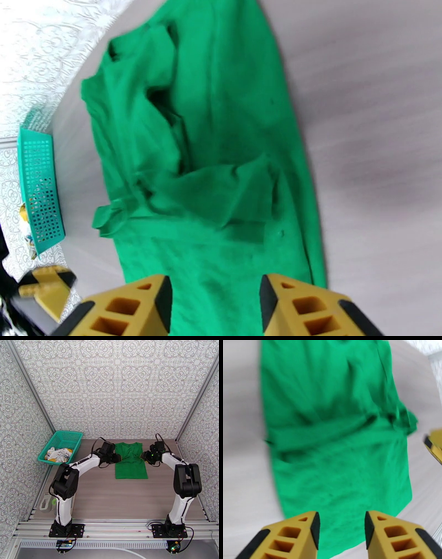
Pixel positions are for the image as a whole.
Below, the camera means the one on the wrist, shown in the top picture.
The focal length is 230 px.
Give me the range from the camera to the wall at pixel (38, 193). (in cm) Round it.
About 43 centimeters.
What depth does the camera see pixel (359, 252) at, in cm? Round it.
About 11 centimeters.
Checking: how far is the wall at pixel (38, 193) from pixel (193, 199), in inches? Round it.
About 20 inches.
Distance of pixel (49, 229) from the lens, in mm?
About 446 millimeters.
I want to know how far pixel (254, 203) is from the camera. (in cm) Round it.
About 13 centimeters.
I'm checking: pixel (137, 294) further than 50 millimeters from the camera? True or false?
True.
